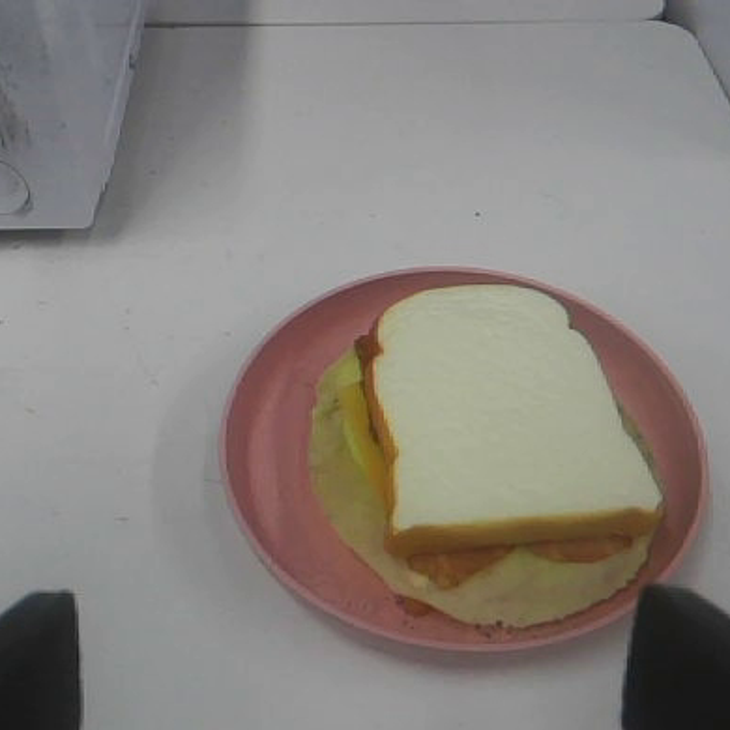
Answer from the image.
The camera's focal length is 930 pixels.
Approach-axis distance from fingertips to the sandwich at (504,422), please. Answer in a sentence.
Answer:
Moving straight along its axis, the tool tip reaches the level of the sandwich at (504,422) after 10.1 inches.
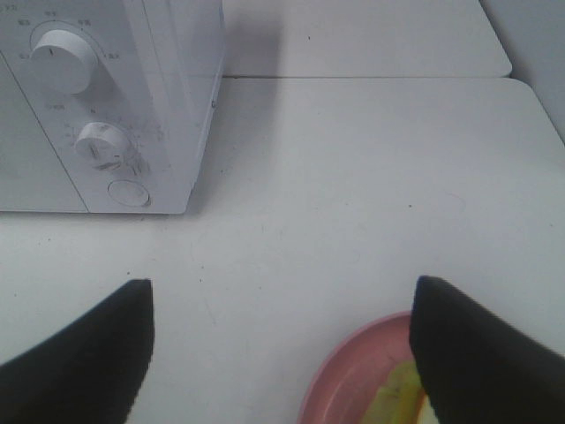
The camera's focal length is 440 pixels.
Approach-axis distance from fingertips to the sandwich at (398,389), please. Answer in a sentence.
Answer:
Moving straight along its axis, the tool tip reaches the level of the sandwich at (398,389) after 5.0 inches.
